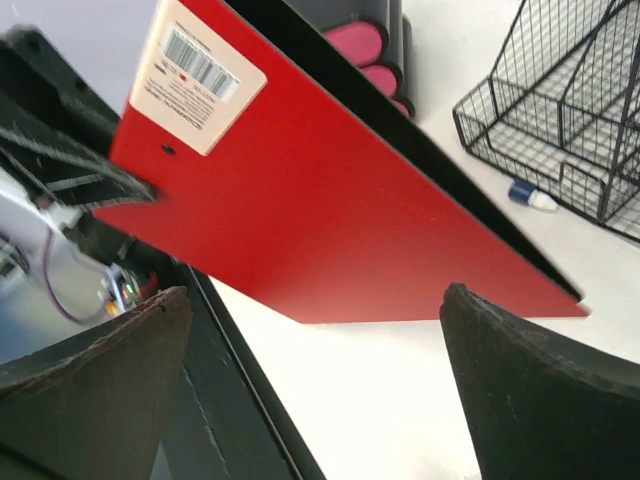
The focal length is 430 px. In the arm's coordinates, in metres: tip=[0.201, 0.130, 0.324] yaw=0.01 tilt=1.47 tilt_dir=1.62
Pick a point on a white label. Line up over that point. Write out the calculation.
White label: at (198, 84)
Spot straight below the gripper: (459, 432)
Error right in the picture ≈ -0.032 m
Error up in the picture ≈ 0.084 m
Picture right, in the arm's axes = (cos(yaw), sin(yaw)) = (cos(0.01), sin(0.01)) = (1.000, 0.010)
Picture up, in the arm's axes = (-sin(yaw), cos(yaw)) = (-0.010, 1.000)
Move = error right × picture right + error up × picture up = -0.032 × (1.000, 0.010) + 0.084 × (-0.010, 1.000) = (-0.033, 0.084) m
Target = tip + move = (0.201, 0.130) + (-0.033, 0.084) = (0.168, 0.214) m
Distance to move = √((-0.033)² + 0.084²) = 0.090 m
Lined up to begin with (within 0.02 m)? 0.090 ≥ 0.02, so no
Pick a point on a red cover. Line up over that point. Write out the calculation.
Red cover: at (298, 212)
Spot straight below the gripper: (459, 432)
Error right in the picture ≈ -0.035 m
Error up in the picture ≈ 0.085 m
Picture right, in the arm's axes = (cos(yaw), sin(yaw)) = (cos(0.01), sin(0.01)) = (1.000, 0.010)
Picture up, in the arm's axes = (-sin(yaw), cos(yaw)) = (-0.010, 1.000)
Move = error right × picture right + error up × picture up = -0.035 × (1.000, 0.010) + 0.085 × (-0.010, 1.000) = (-0.036, 0.085) m
Target = tip + move = (0.201, 0.130) + (-0.036, 0.085) = (0.165, 0.215) m
Distance to move = √((-0.036)² + 0.085²) = 0.092 m
Lined up to begin with (within 0.02 m)? 0.092 ≥ 0.02, so no
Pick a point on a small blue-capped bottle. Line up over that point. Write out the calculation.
Small blue-capped bottle: at (525, 194)
Spot straight below the gripper: (459, 432)
Error right in the picture ≈ 0.113 m
Error up in the picture ≈ 0.226 m
Picture right, in the arm's axes = (cos(yaw), sin(yaw)) = (cos(0.01), sin(0.01)) = (1.000, 0.010)
Picture up, in the arm's axes = (-sin(yaw), cos(yaw)) = (-0.010, 1.000)
Move = error right × picture right + error up × picture up = 0.113 × (1.000, 0.010) + 0.226 × (-0.010, 1.000) = (0.111, 0.227) m
Target = tip + move = (0.201, 0.130) + (0.111, 0.227) = (0.312, 0.357) m
Distance to move = √(0.111² + 0.227²) = 0.253 m
Lined up to begin with (within 0.02 m)? 0.253 ≥ 0.02, so no
